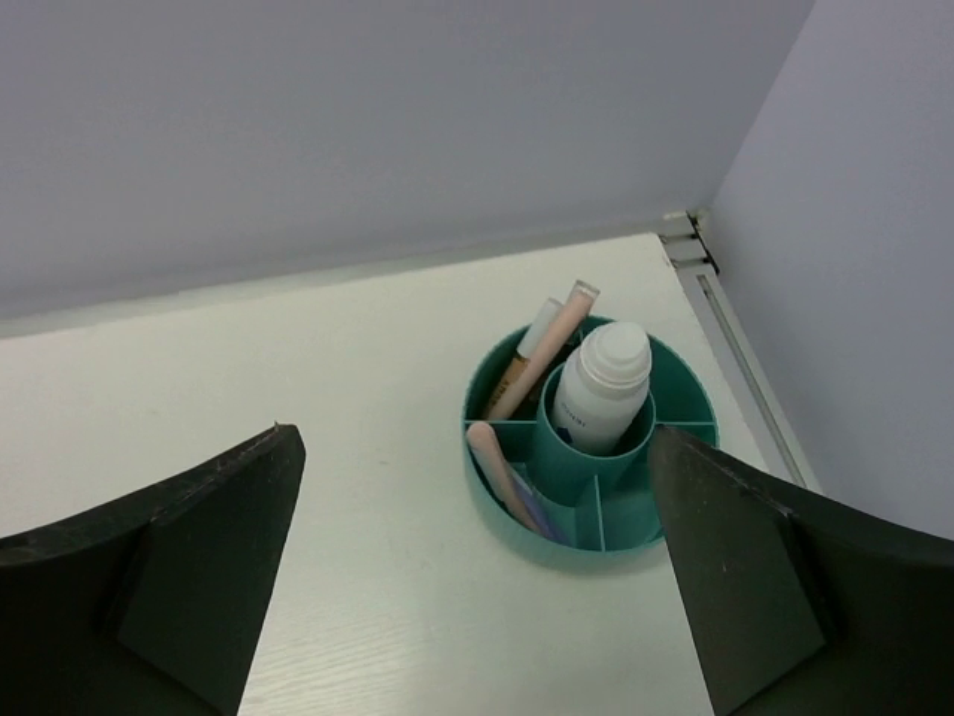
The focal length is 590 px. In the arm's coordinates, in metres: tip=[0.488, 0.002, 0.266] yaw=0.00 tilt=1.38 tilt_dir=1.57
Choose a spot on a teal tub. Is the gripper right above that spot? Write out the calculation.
Teal tub: pixel (589, 537)
Going straight down, the gripper lands at: (465, 594)
Error right in the picture: about 0.070 m
Error up in the picture: about 0.022 m
Picture right, in the arm's axes = (cos(yaw), sin(yaw)) = (cos(0.00), sin(0.00)) = (1.000, 0.000)
Picture up, in the arm's axes = (-sin(yaw), cos(yaw)) = (0.000, 1.000)
Move = error right * picture right + error up * picture up = 0.070 * (1.000, 0.000) + 0.022 * (0.000, 1.000) = (0.070, 0.022) m
New position = tip + move = (0.488, 0.002) + (0.070, 0.022) = (0.558, 0.024) m
Distance to move = sqrt(0.070^2 + 0.022^2) = 0.073 m
Lined up (within 0.02 m)? 0.073 >= 0.02, so no
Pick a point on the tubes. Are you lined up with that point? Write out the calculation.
Tubes: pixel (535, 352)
Going straight down, the gripper lands at: (465, 594)
Error right in the picture: about 0.040 m
Error up in the picture: about 0.124 m
Picture right, in the arm's axes = (cos(yaw), sin(yaw)) = (cos(0.00), sin(0.00)) = (1.000, 0.000)
Picture up, in the arm's axes = (-sin(yaw), cos(yaw)) = (0.000, 1.000)
Move = error right * picture right + error up * picture up = 0.040 * (1.000, 0.000) + 0.124 * (0.000, 1.000) = (0.040, 0.124) m
New position = tip + move = (0.488, 0.002) + (0.040, 0.124) = (0.528, 0.126) m
Distance to move = sqrt(0.040^2 + 0.124^2) = 0.130 m
Lined up (within 0.02 m)? 0.130 >= 0.02, so no
